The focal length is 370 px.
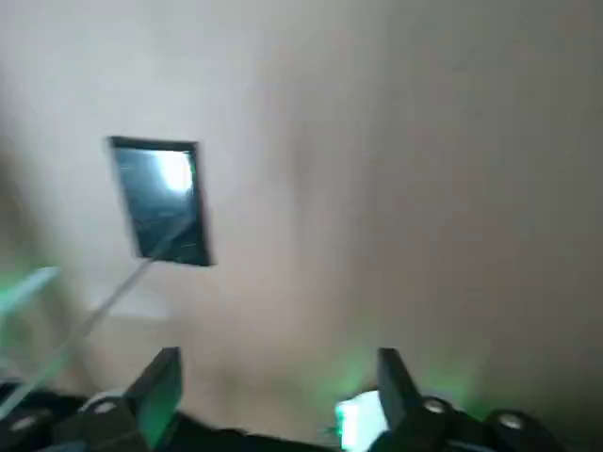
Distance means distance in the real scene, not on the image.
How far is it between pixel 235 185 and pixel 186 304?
27.1 cm

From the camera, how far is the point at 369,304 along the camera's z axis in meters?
0.585

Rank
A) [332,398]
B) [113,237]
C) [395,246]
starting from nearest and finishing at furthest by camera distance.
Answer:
[395,246]
[113,237]
[332,398]

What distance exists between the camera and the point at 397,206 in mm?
492

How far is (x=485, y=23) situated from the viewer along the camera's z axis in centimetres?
37.2

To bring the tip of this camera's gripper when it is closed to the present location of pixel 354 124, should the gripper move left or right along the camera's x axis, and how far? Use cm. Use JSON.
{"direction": "right", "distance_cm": 7.2}

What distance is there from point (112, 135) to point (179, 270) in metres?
0.238

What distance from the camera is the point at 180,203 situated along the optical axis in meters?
0.536

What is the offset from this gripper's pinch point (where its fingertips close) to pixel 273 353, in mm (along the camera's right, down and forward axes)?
(-46, 183, 530)

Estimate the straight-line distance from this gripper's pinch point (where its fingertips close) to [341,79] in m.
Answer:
0.356

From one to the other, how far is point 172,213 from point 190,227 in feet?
0.110

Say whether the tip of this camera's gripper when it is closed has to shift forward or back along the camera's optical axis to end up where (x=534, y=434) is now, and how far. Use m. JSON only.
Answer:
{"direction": "back", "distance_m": 0.068}

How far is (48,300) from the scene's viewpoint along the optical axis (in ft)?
2.377

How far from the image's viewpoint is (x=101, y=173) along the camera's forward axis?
54.8 cm

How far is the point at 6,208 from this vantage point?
618 mm

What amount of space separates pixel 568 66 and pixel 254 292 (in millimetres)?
511

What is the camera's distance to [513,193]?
1.494 feet

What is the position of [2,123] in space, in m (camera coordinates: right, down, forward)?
(-0.442, -0.153, 0.534)

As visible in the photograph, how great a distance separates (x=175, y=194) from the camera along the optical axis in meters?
0.529

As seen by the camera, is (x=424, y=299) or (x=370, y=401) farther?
(x=370, y=401)

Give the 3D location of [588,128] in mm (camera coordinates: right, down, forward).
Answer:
(319, -111, 404)

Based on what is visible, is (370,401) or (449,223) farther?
(370,401)

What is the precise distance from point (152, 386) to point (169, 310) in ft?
1.990

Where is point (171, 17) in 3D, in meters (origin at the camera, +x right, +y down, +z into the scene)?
(-0.153, -0.245, 0.421)

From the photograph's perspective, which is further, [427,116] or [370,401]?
[370,401]

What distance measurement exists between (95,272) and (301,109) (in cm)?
48.6

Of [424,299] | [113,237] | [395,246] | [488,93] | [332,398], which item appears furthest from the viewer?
[332,398]
